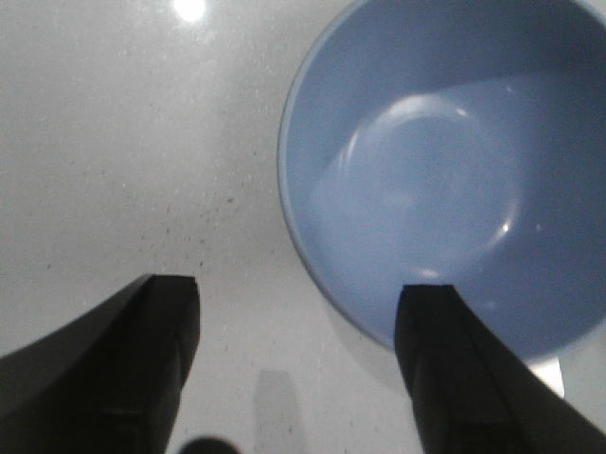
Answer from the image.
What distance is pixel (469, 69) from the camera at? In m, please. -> Close to 0.197 metres.
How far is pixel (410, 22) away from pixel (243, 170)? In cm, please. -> About 9.4 centimetres.
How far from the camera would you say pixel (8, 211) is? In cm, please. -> 21.0 centimetres from the camera.
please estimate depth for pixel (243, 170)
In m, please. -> About 0.213 metres from the camera.
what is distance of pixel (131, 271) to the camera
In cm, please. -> It's roughly 20.9 centimetres from the lens.
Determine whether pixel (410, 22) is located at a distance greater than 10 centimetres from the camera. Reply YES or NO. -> YES
